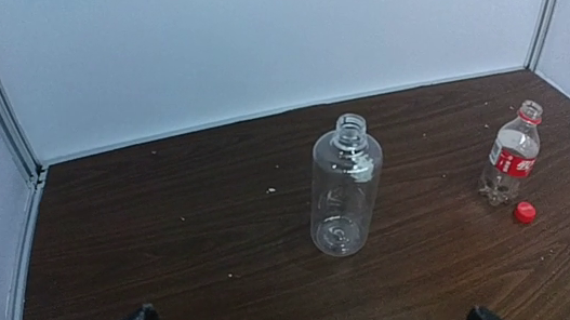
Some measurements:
Q1. If you packed items into a bag while scanning the picture left to right, would the red cap @ (524, 211) go in after the bottle @ (348, 157)?
A1. yes

Q2. Would moving the red cap @ (524, 211) leftward in the camera view bring it horizontally closer to the bottle @ (348, 157)?
A2. yes

